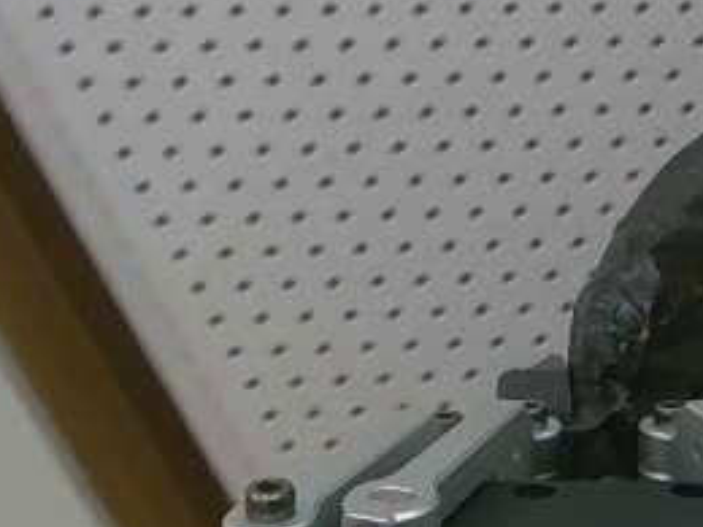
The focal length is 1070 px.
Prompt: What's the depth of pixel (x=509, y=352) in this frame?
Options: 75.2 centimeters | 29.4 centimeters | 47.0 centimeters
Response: 47.0 centimeters

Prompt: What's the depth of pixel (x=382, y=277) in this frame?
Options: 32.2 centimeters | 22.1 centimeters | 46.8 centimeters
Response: 46.8 centimeters

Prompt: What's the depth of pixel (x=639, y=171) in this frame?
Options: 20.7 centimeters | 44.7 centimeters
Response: 44.7 centimeters

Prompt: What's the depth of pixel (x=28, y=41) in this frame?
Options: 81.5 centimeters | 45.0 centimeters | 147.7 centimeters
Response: 45.0 centimeters

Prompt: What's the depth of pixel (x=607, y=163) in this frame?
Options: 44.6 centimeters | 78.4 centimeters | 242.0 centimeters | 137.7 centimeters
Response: 44.6 centimeters

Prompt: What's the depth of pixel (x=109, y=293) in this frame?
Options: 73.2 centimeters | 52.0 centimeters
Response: 52.0 centimeters

